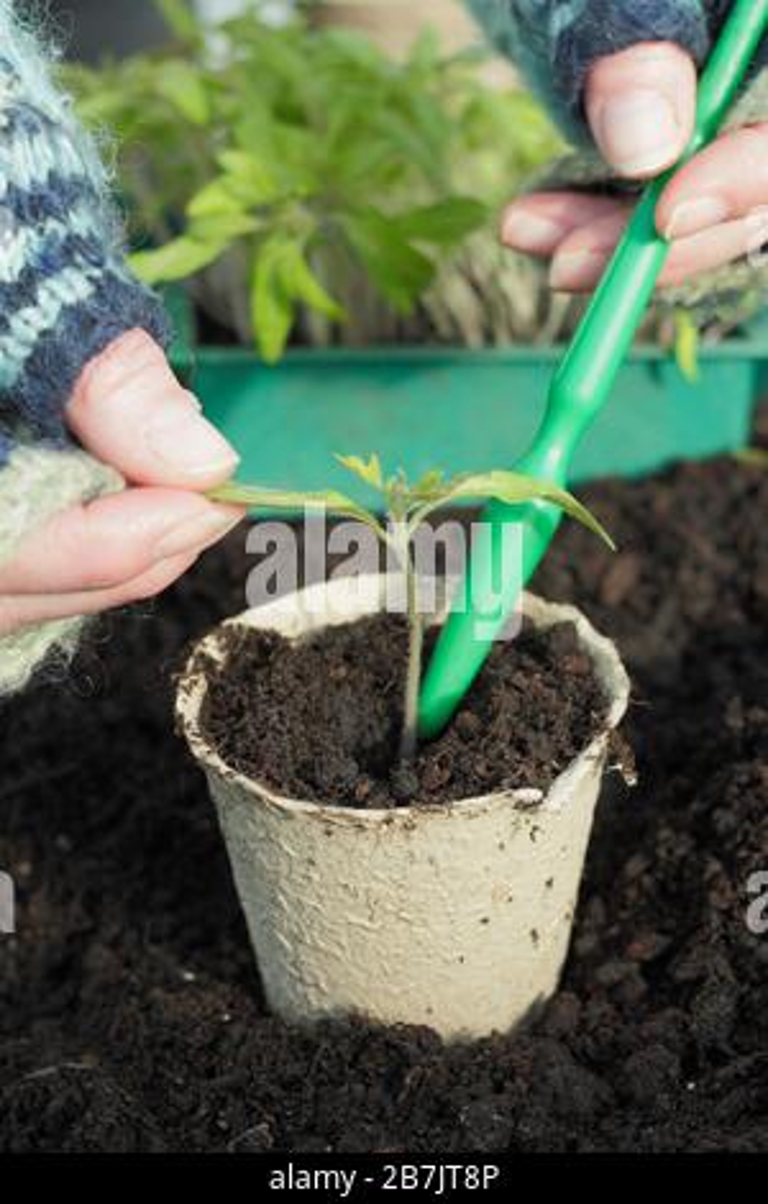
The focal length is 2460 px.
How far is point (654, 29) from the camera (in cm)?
46.2
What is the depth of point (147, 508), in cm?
39.5
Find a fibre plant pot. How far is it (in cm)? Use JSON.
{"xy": [408, 864], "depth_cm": 42.8}
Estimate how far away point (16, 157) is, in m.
0.400
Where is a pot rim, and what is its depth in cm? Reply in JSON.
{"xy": [413, 810], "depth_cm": 41.8}
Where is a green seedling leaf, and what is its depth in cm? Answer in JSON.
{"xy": [515, 495], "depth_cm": 40.4}
